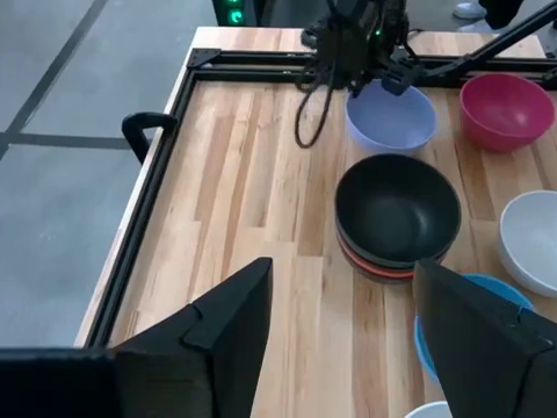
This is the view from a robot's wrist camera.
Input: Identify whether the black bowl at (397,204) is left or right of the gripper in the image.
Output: Pretty sure it's right.
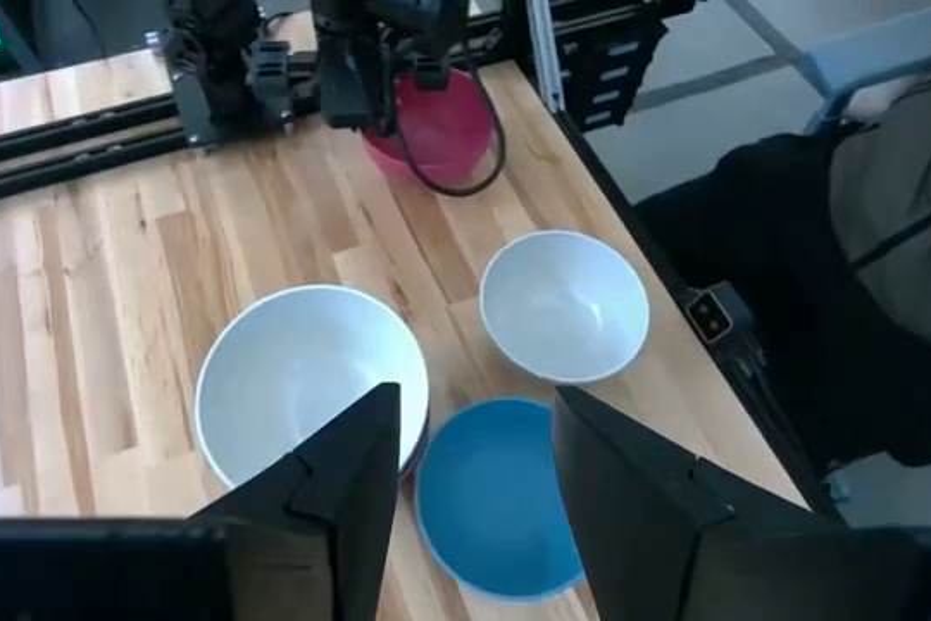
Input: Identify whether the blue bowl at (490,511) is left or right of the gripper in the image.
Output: Pretty sure it's right.
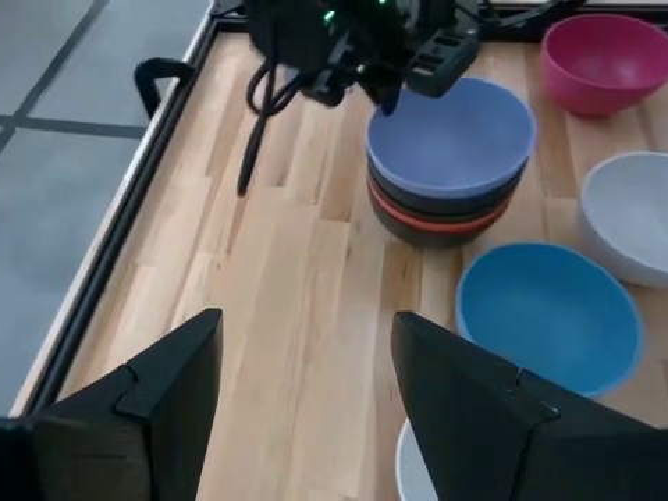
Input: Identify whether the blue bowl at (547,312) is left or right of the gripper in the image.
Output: Pretty sure it's right.
